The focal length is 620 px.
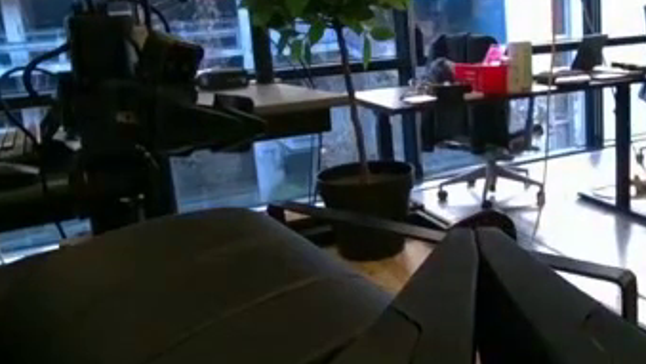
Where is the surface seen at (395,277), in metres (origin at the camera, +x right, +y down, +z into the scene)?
(0.081, 0.103, 0.676)

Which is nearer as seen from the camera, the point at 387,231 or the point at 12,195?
the point at 387,231

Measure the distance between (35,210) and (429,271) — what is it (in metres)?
1.019

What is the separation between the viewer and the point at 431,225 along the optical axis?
785 mm

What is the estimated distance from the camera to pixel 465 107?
264.0 centimetres

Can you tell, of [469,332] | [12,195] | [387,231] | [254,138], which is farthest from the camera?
[12,195]

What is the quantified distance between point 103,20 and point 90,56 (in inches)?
1.58

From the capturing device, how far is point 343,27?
2.185ft

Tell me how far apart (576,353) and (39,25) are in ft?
12.780

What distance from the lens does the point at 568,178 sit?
376.4cm

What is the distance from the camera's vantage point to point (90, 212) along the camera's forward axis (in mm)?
738

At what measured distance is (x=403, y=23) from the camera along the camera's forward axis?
383.4 cm

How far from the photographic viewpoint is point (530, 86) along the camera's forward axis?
100.99 inches

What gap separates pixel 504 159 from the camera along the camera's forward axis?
11.552 ft

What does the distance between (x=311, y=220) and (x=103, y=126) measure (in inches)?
11.48

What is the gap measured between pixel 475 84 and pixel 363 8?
81.63 inches

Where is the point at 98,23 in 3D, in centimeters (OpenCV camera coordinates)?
(-21.7, -15.6, 63.9)

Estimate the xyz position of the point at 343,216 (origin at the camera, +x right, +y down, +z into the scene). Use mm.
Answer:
(27, 39, 719)

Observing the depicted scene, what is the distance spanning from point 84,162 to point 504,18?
400.5 centimetres

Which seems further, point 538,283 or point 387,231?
point 387,231

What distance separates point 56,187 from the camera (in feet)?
3.249

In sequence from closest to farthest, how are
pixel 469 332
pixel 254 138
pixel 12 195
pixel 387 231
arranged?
pixel 469 332, pixel 254 138, pixel 387 231, pixel 12 195
